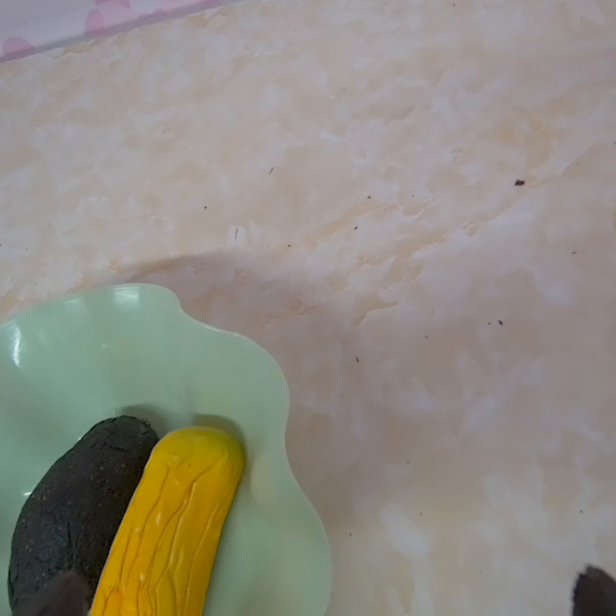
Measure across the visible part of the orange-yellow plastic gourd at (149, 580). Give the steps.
Actual span ≈ 4.4 cm
Opposite edges: (104, 567), (204, 596)
Apparent span = √((204 - 104)² + (596 - 567)²) = 104 px
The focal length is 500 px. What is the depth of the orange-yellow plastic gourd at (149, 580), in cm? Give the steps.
Depth = focal length × actual span / apparent span = 500 × 4.4 / 104 = 21.2 cm
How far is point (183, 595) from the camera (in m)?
0.21
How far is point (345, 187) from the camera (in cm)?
31.1
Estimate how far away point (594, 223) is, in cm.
26.4
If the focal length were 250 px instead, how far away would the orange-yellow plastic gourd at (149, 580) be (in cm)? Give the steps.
Depth = focal length × actual span / apparent span = 250 × 4.4 / 104 = 10.6 cm
